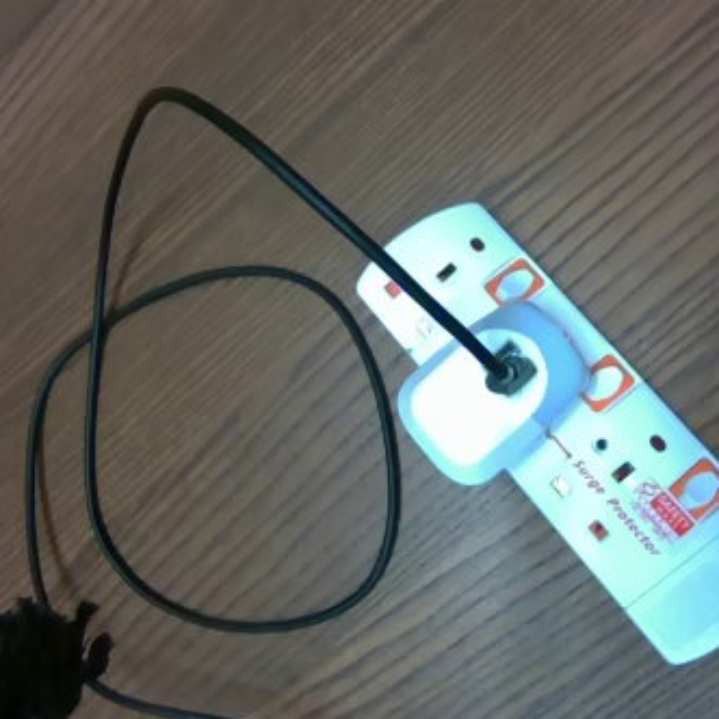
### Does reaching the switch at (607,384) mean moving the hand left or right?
Right

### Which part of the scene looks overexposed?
The white plug and power strip

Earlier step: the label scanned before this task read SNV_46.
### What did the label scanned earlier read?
The label scanned earlier read SNV_46.

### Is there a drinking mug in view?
No

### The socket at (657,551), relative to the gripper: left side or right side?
Right

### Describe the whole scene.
A white surge-protector power strip with orange-framed switches lies on a brown wood-grain surface. A white plug is in one of its sockets, and a black cable runs from it and loops across the left side. Something dark with a ragged outline is at the bottom-left corner.

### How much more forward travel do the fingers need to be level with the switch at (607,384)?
18.2 cm

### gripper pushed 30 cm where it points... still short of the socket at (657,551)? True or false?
False

